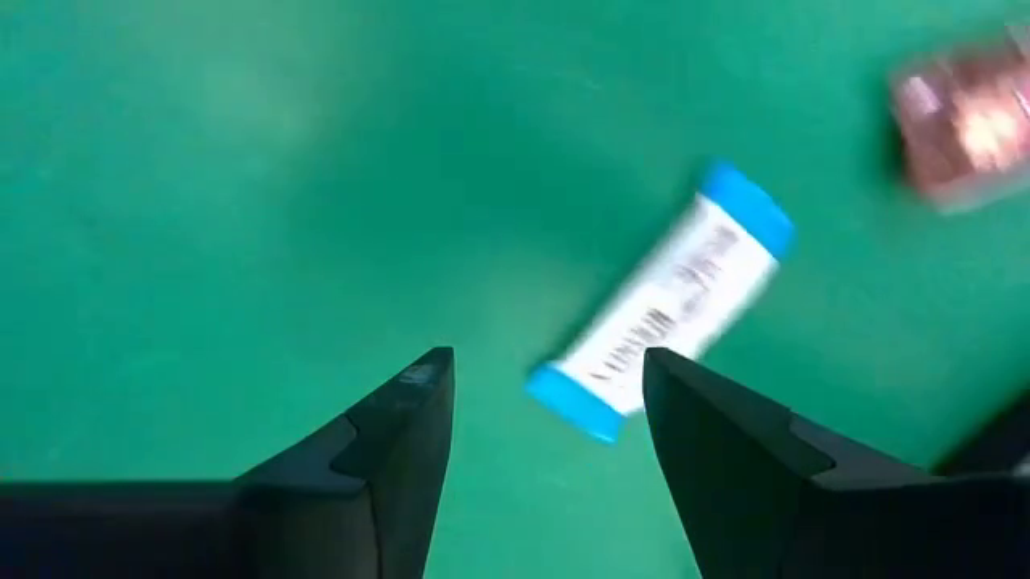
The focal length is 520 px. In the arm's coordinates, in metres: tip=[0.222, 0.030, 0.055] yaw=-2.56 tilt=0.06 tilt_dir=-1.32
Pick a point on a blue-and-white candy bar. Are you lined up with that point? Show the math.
Blue-and-white candy bar: at (660, 322)
Spot straight below the gripper: (541, 283)
Error right in the picture ~ 0.040 m
Error up in the picture ~ -0.012 m
Picture right, in the arm's axes = (cos(yaw), sin(yaw)) = (cos(-2.56), sin(-2.56)) = (-0.836, -0.549)
Picture up, in the arm's axes = (-sin(yaw), cos(yaw)) = (0.549, -0.836)
Move = error right * picture right + error up * picture up = 0.040 * (-0.836, -0.549) + (-0.012) * (0.549, -0.836) = (-0.040, -0.012) m
Goal = tip + move = (0.222, 0.030) + (-0.040, -0.012) = (0.182, 0.018) m
Length of the move = sqrt((-0.040)**2 + (-0.012)**2) = 0.042 m
Lined up (within 0.02 m)? 0.042 >= 0.02, so no
